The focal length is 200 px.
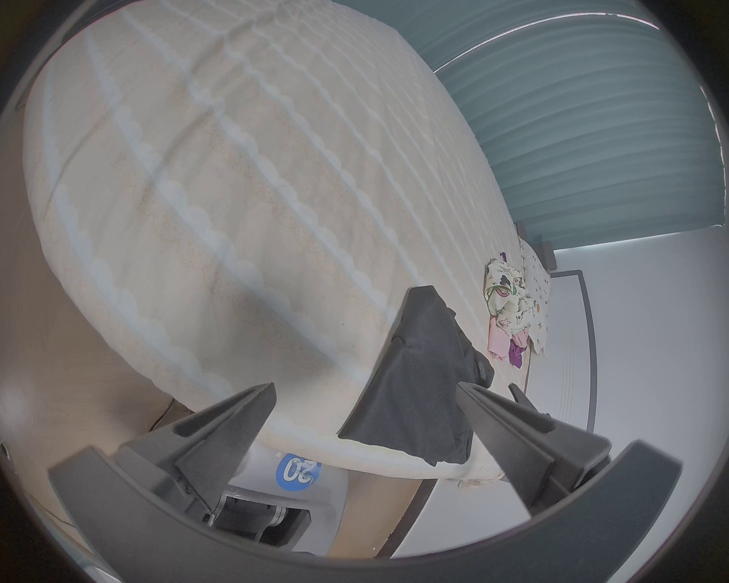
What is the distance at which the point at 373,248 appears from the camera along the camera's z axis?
21.7 centimetres

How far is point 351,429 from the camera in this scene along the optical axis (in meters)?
0.162

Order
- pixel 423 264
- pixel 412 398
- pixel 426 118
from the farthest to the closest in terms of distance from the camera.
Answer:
pixel 426 118 > pixel 423 264 > pixel 412 398

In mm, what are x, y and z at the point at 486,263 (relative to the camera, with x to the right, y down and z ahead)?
(353, -80, 504)

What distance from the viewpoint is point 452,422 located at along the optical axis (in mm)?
249

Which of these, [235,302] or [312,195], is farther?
[312,195]

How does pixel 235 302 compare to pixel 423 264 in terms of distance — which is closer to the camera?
pixel 235 302

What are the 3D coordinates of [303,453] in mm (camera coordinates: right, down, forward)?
(-57, 157, 154)

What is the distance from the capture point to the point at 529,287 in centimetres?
91.1

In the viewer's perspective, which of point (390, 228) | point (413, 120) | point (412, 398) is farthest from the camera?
point (413, 120)

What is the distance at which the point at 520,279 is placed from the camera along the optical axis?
0.497 m

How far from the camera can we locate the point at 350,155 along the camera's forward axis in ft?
0.679

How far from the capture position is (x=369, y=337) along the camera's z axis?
0.201 m

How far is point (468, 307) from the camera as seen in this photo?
381 millimetres

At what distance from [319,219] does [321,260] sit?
0.132ft

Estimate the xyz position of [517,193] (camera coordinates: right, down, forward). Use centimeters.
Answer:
(120.0, -76.5, 119.1)

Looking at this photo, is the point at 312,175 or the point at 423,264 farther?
the point at 423,264

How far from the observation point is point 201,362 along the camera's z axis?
105mm

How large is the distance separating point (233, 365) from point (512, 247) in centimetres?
122.8

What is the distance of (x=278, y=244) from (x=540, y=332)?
1371 mm

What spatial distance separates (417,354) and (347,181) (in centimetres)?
20.7

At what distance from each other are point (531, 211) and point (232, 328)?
1.972 m

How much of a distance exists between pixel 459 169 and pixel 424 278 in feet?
1.373
